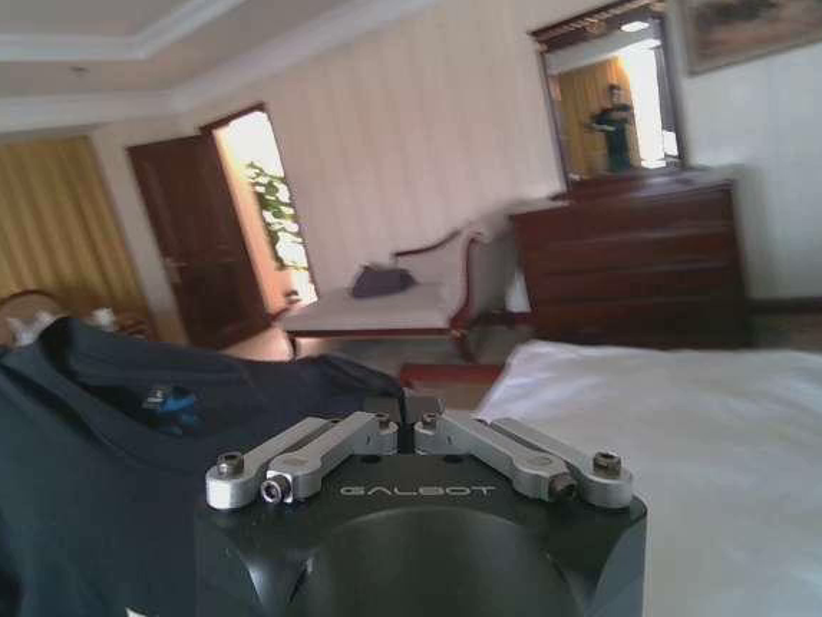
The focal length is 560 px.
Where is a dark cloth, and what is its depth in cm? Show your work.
Pixel: (379, 280)
Endpoints: (355, 281), (415, 281)
Size in pixels = 415 - 355 = 60 px
Actual size ≈ 45.1 cm
Distance = focal length · actual size / size in pixels = 560 · 45.1 / 60 = 420.9 cm
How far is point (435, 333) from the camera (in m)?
3.530
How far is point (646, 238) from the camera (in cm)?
290.2
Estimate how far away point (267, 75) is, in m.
4.558
